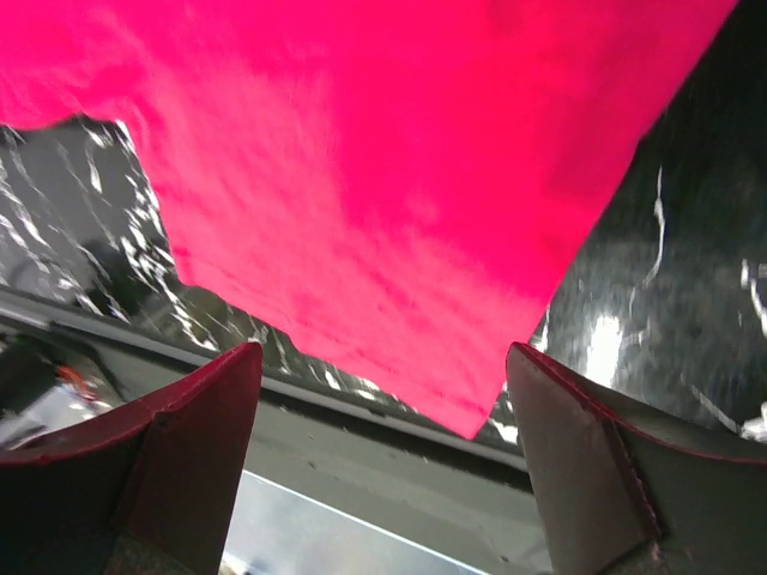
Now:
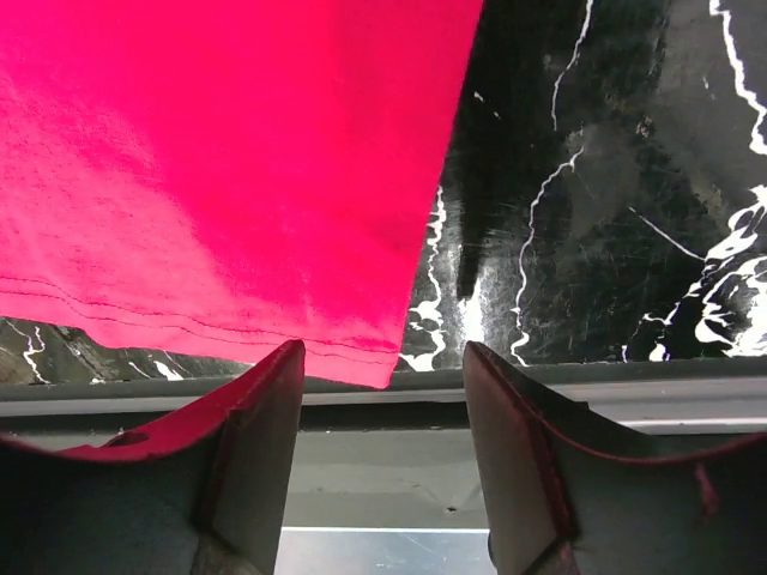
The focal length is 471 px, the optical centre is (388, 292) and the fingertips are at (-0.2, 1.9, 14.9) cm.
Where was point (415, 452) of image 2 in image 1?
[486, 499]
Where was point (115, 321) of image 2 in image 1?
[310, 337]
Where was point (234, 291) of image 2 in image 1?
[389, 343]
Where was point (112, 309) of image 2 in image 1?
[311, 330]
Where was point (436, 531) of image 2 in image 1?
[484, 573]
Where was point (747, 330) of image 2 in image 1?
out of view
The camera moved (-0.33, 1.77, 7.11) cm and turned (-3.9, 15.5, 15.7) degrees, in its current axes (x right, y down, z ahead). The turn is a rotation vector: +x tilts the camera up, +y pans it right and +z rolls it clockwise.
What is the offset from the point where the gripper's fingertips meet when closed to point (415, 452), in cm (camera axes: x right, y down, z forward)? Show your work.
Match in image 1: (486, 499)
Lens distortion: small
Corrected for the turn = (486, 499) rotated by (3.9, -15.5, -15.7) degrees = (403, 441)
Parallax in x = 403 - 415 = -12 px
Pixels from centre = 403 - 388 = 15 px
Depth = (focal length * move right - pixels from centre * move ahead) / parallax = (471 * (-0.33) - 15 * 7.11) / (-12) = (-155.43 - 106.65) / (-12) = -262.08 / (-12) = 21.8 cm
Right of the camera = (x - centre x) * depth / focal length = (415 - 388) * 21.8 / 471 = 1.2 cm
Down from the camera = (y - centre y) * depth / focal length = (452 - 292) * 21.8 / 471 = 7.4 cm
Offset = (right, down, depth) - fingertips = (1.2, 7.4, 21.8) - (-0.2, 1.9, 14.9) = (1.4, 5.5, 6.9) cm
Between the fingers? no
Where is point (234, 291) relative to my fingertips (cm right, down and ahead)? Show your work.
Match in image 1: (389, 343)
Lens distortion: small
Corrected for the turn = (389, 343) rotated by (3.9, -15.5, -15.7) degrees = (270, 328)
Parallax in y = 328 - 291 = 37 px
Pixels from centre = 328 - 292 = 36 px
Depth = (focal length * move down - pixels from centre * move ahead) / parallax = (471 * 1.77 - 36 * 7.11) / 37 = (833.67 - 255.96) / 37 = 577.71 / 37 = 15.6 cm
Right of the camera = (x - centre x) * depth / focal length = (234 - 388) * 15.6 / 471 = -5.1 cm
Down from the camera = (y - centre y) * depth / focal length = (291 - 292) * 15.6 / 471 = 0.0 cm
Offset = (right, down, depth) - fingertips = (-5.1, 0.0, 15.6) - (-0.2, 1.9, 14.9) = (-4.9, -1.9, 0.7) cm
Between the fingers? no
